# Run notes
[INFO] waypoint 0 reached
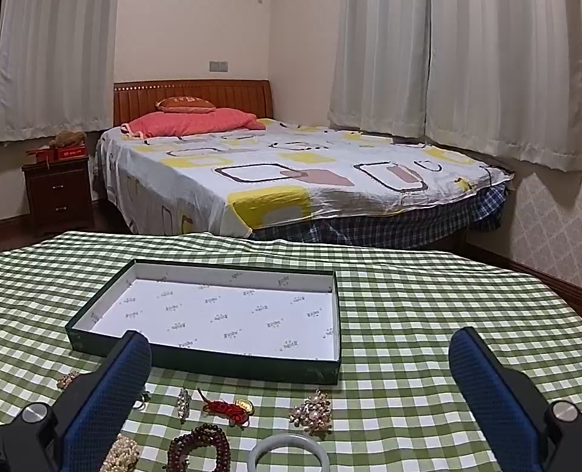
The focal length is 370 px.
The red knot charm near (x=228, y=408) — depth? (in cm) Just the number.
32.5
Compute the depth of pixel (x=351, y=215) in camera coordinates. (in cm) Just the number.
101.2
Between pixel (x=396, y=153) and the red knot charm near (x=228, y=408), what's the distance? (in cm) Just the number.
150.3
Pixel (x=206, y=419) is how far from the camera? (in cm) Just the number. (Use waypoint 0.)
31.8
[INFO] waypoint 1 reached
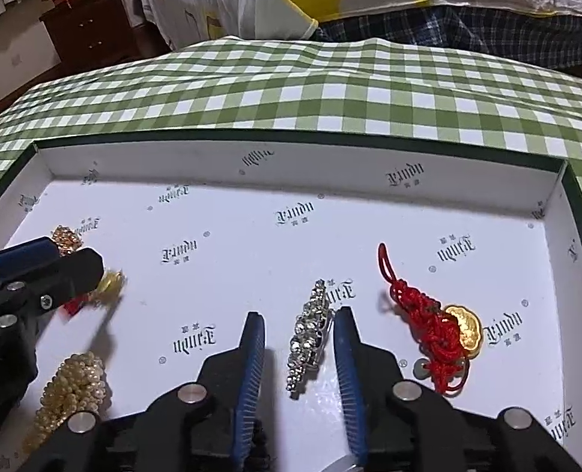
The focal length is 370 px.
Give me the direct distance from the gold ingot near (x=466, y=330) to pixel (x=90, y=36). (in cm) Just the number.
217.7
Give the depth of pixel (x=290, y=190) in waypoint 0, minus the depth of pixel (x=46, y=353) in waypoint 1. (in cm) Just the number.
74.7
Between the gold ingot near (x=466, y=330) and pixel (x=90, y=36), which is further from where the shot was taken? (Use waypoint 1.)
pixel (x=90, y=36)
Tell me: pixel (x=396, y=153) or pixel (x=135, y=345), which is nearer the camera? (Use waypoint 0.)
pixel (x=135, y=345)
